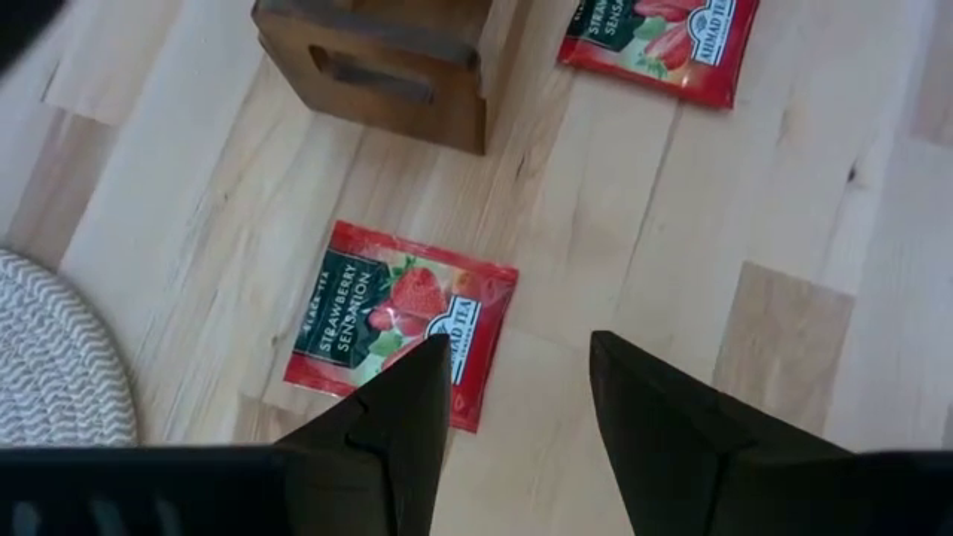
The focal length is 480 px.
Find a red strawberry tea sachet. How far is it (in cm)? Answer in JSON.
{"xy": [402, 291], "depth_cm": 19.0}
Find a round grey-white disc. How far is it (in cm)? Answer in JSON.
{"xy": [64, 386], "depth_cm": 18.2}
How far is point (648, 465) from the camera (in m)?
0.077
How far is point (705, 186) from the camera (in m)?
0.197
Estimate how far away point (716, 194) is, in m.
0.197
